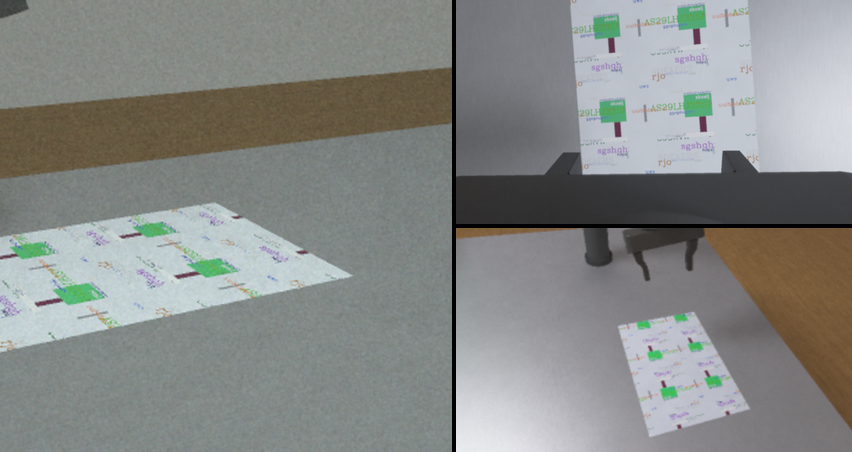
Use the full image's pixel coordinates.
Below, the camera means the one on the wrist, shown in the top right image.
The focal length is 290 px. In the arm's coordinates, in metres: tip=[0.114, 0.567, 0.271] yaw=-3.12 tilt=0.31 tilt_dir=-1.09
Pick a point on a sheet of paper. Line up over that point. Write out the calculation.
Sheet of paper: at (663, 85)
Where the gripper would land: (675, 133)
Offset right in the picture ≈ -0.013 m
Offset up in the picture ≈ 0.057 m
Picture right, in the arm's axes = (cos(yaw), sin(yaw)) = (cos(-3.12), sin(-3.12)) = (-1.000, -0.022)
Picture up, in the arm's axes = (-sin(yaw), cos(yaw)) = (0.022, -1.000)
Move = offset right * picture right + offset up * picture up = -0.013 * (-1.000, -0.022) + 0.057 * (0.022, -1.000) = (0.014, -0.057) m
Goal = tip + move = (0.114, 0.567) + (0.014, -0.057) = (0.128, 0.510) m
Length of the move = sqrt(0.014^2 + (-0.057)^2) = 0.059 m
Lined up before moving (within 0.02 m)? 0.059 >= 0.02, so no
